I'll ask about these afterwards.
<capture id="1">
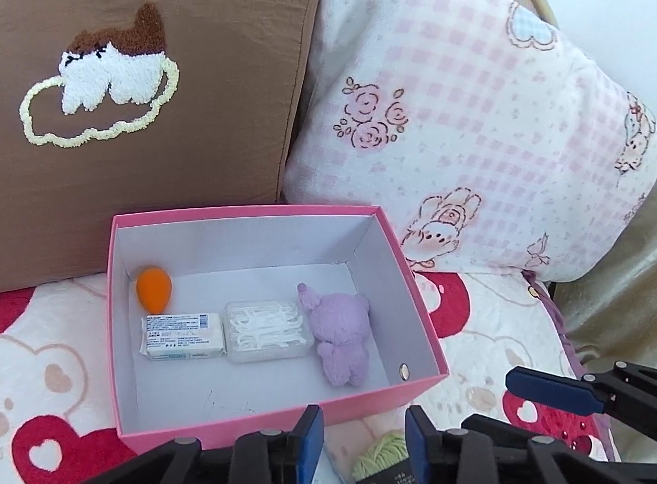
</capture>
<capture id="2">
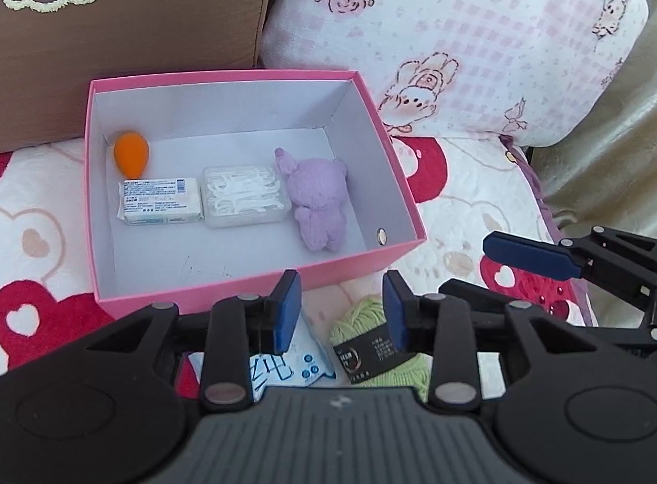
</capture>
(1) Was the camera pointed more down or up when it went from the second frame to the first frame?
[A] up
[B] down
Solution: A
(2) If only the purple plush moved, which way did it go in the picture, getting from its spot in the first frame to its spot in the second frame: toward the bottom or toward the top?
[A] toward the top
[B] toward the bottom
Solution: A
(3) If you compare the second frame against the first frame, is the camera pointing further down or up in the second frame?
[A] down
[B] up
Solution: A
